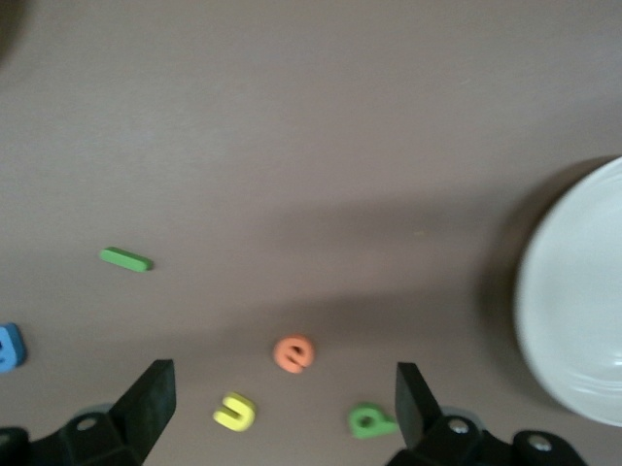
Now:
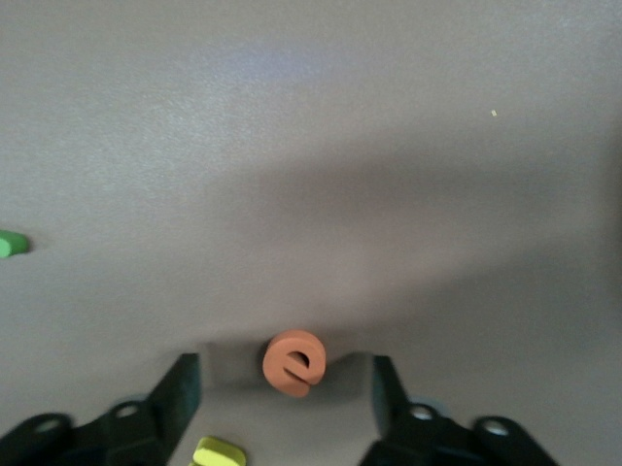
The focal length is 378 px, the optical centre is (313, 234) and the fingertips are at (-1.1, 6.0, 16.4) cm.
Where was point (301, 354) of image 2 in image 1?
[298, 348]
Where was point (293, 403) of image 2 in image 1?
[292, 377]
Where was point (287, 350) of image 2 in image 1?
[288, 345]
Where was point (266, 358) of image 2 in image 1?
[277, 348]
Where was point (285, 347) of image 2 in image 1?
[287, 343]
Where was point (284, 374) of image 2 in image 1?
[287, 358]
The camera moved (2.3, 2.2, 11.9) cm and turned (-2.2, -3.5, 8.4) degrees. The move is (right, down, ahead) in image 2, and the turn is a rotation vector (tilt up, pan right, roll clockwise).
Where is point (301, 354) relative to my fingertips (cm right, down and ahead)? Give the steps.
Match in image 1: (298, 348)
Lens distortion: small
Corrected for the turn = (298, 348) rotated by (2.2, 3.5, -8.4) degrees = (337, 332)
Shift in x = 337 − 301 = 36 px
Pixels from centre = 337 − 313 = 24 px
Depth = (focal length × move right − pixels from centre × move ahead) ÷ shift = (378 × 2.3 − 24 × 11.9) ÷ 36 = (869.4 − 285.6) ÷ 36 = 583.8 ÷ 36 = 16.2 cm
Right of the camera = (x − centre x) × depth ÷ focal length = (301 − 313) × 16.2 ÷ 378 = -0.5 cm
Down from the camera = (y − centre y) × depth ÷ focal length = (354 − 234) × 16.2 ÷ 378 = 5.1 cm
From the fingertips = (right, down, depth) − fingertips = (-0.5, 5.1, 16.2) − (-1.1, 6.0, 16.4) = (0.6, -0.9, -0.2) cm
Between the fingers? yes
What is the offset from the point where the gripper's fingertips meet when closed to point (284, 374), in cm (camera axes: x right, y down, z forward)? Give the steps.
Match in image 1: (287, 358)
Lens distortion: small
Corrected for the turn = (287, 358) rotated by (2.2, 3.5, -8.4) degrees = (327, 343)
Shift in x = 327 − 284 = 43 px
Pixels from centre = 327 − 313 = 14 px
Depth = (focal length × move right − pixels from centre × move ahead) ÷ shift = (378 × 2.3 − 14 × 11.9) ÷ 43 = (869.4 − 166.6) ÷ 43 = 702.8 ÷ 43 = 16.3 cm
Right of the camera = (x − centre x) × depth ÷ focal length = (284 − 313) × 16.3 ÷ 378 = -1.3 cm
Down from the camera = (y − centre y) × depth ÷ focal length = (374 − 234) × 16.3 ÷ 378 = 6.0 cm
From the fingertips = (right, down, depth) − fingertips = (-1.3, 6.0, 16.3) − (-1.1, 6.0, 16.4) = (-0.2, 0.0, -0.1) cm
Between the fingers? yes
